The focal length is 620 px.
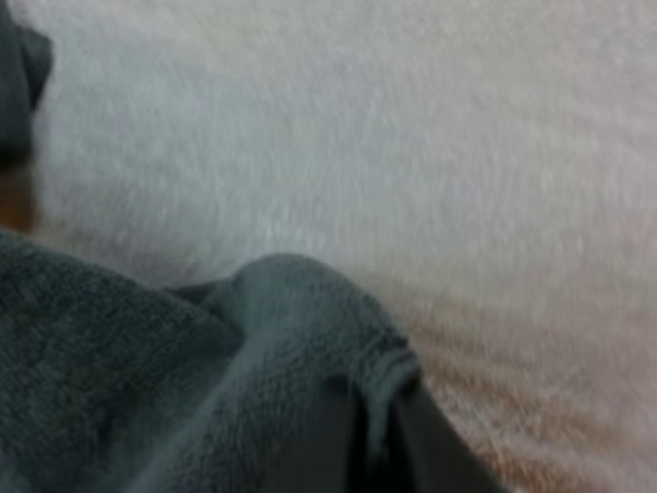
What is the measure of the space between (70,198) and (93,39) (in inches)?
5.10

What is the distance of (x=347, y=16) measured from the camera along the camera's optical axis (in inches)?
18.70

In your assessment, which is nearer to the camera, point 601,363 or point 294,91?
point 601,363

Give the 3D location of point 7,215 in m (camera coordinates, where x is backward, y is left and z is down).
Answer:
(-0.446, 0.232, -0.029)

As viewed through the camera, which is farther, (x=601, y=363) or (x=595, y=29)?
(x=595, y=29)

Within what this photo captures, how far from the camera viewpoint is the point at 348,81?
1.510 ft

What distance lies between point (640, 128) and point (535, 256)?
12.0 cm

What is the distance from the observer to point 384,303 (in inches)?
16.36

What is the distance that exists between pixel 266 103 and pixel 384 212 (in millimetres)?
121

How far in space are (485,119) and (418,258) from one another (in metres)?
0.113

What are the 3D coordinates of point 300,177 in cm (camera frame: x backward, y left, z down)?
(-44.2, 2.5, -5.6)

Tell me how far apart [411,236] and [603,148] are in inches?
5.79

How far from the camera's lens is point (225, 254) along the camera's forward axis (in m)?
0.430

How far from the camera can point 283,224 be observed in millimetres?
433

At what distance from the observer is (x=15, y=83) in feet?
1.482

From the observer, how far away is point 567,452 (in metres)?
0.385

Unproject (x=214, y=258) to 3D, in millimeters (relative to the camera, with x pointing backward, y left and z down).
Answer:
(-430, 84, 1)

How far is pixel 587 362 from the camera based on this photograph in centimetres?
39.8

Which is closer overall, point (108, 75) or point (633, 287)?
point (633, 287)

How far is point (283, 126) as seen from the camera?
45.3 cm

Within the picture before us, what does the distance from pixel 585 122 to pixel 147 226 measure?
1.034 ft
